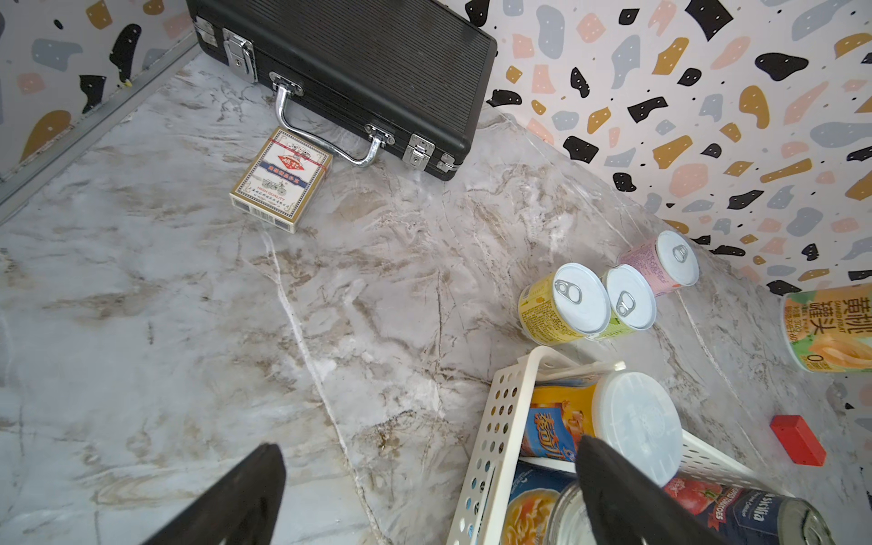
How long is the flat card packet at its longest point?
3.6 inches
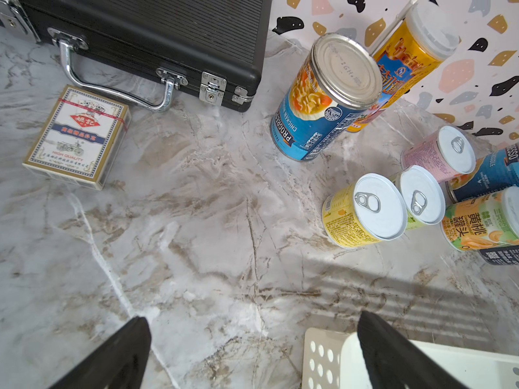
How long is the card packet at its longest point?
3.5 inches
